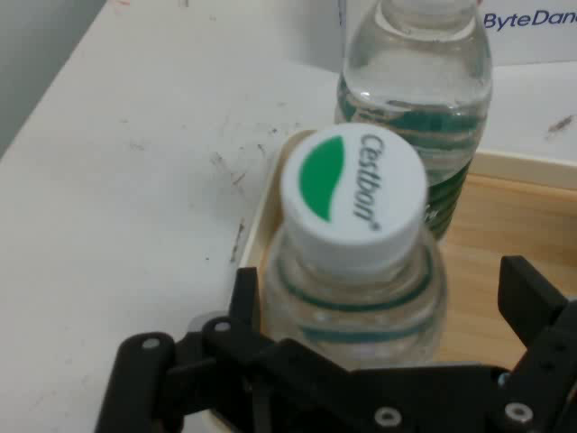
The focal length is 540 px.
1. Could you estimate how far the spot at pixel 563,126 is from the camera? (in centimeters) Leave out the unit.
35.3
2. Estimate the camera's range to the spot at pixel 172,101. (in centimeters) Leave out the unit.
38.7
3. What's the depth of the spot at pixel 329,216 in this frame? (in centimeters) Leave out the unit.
11.5
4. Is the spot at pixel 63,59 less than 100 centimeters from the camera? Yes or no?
Yes
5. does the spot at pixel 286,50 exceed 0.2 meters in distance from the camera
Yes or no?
Yes
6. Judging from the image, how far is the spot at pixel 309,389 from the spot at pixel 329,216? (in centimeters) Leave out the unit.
3.5
